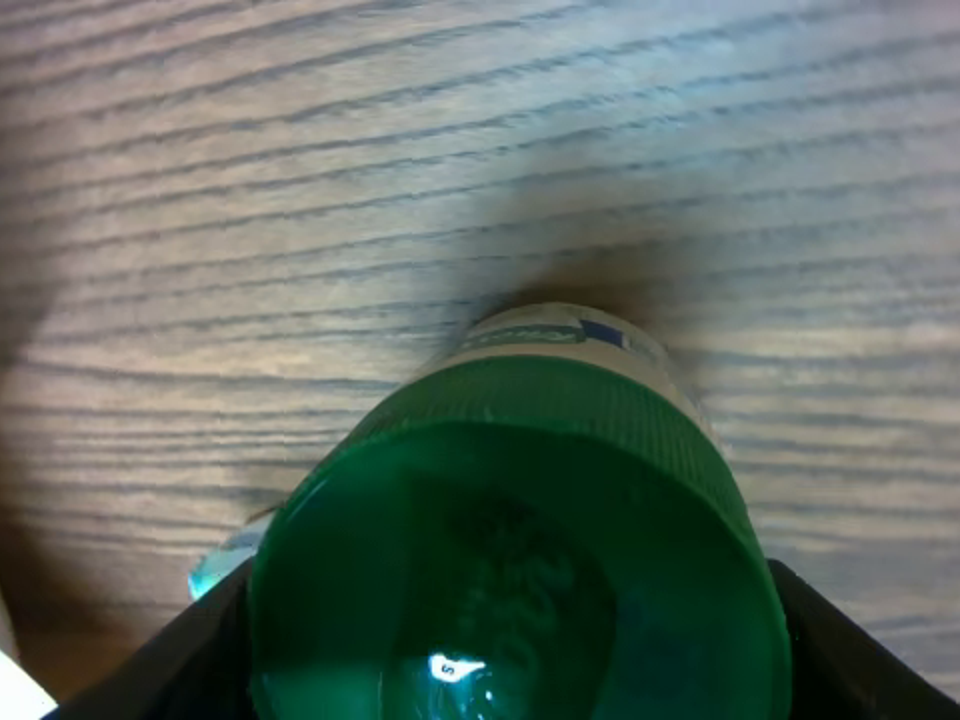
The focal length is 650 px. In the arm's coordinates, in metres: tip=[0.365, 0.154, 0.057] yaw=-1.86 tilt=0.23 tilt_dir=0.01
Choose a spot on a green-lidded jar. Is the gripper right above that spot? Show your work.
Green-lidded jar: pixel (511, 573)
Going straight down, the gripper lands at: (533, 595)
Error right in the picture ≈ -0.002 m
Error up in the picture ≈ 0.016 m
Picture right, in the arm's axes = (cos(yaw), sin(yaw)) = (cos(-1.86), sin(-1.86)) = (-0.285, -0.958)
Picture up, in the arm's axes = (-sin(yaw), cos(yaw)) = (0.958, -0.285)
Move = error right · picture right + error up · picture up = -0.002 · (-0.285, -0.958) + 0.016 · (0.958, -0.285) = (0.016, -0.003) m
New position = tip + move = (0.365, 0.154) + (0.016, -0.003) = (0.381, 0.151) m
Length of the move = √(0.016² + (-0.003)²) = 0.016 m
Lined up (within 0.02 m)? 0.016 < 0.02, so yes
